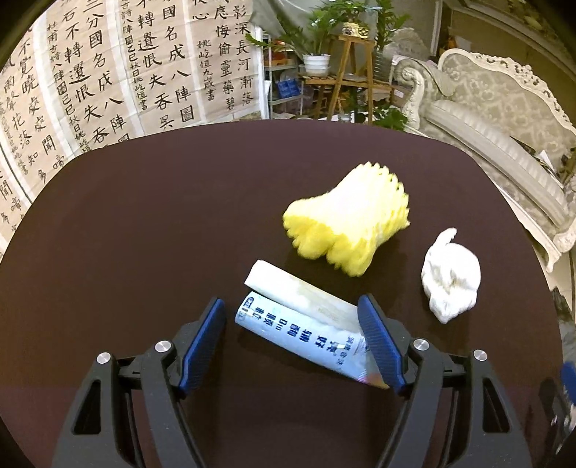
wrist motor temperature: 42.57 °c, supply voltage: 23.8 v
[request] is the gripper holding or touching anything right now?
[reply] the gripper's right-hand fingertip looks to be touching the white and light blue item on the table.
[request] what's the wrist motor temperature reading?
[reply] the wrist motor temperature is 42.57 °c.
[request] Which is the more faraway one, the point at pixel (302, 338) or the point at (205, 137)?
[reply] The point at (205, 137)
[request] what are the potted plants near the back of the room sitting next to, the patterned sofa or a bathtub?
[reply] the potted plants are next to the patterned sofa.
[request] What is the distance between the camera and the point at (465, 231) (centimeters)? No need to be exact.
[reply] Approx. 15 centimeters
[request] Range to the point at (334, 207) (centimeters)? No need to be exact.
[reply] Approx. 11 centimeters
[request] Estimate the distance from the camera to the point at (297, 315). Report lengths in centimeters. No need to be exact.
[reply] Approx. 11 centimeters
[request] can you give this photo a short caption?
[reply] a robot gripper reaches over a dark table with a few crumpled items on it, in a room with plants and an ornate sofa.
